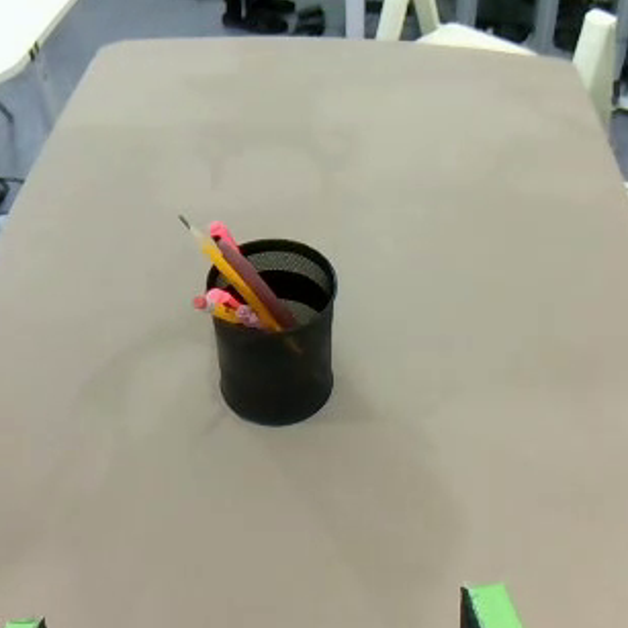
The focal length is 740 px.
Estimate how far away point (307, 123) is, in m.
0.73
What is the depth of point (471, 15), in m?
2.13
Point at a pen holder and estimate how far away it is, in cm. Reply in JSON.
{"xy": [277, 379], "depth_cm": 47.6}
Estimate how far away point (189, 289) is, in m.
0.60
